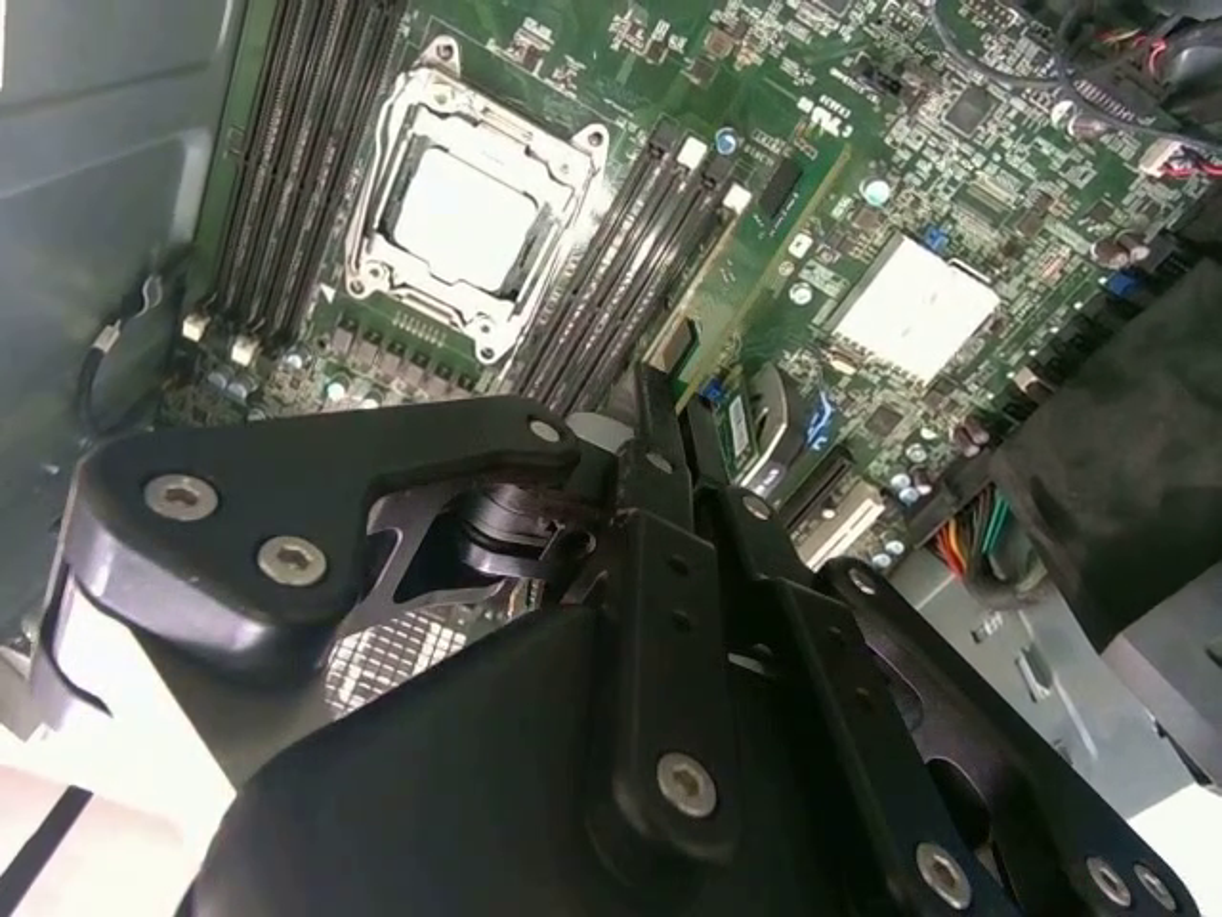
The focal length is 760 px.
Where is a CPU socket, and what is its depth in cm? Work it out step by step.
Pixel: (472, 201)
Opposite edges: (373, 153), (568, 253)
Span in the image = sqrt((568 - 373)**2 + (253 - 153)**2) = 219 px
Physical span ~ 7.6 cm
Distance from the camera = focal length * physical span / span in the image = 760 * 7.6 / 219 = 26.4 cm
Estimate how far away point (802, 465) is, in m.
0.323
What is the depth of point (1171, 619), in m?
0.200
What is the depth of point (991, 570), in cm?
28.4
